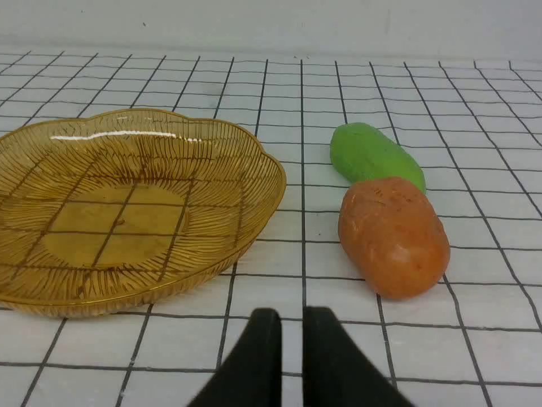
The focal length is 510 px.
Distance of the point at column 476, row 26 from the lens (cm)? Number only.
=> 71.7
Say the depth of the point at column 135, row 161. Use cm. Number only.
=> 45.7
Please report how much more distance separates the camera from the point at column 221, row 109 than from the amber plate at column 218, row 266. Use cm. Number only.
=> 27.7
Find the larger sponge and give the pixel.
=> Not in frame.
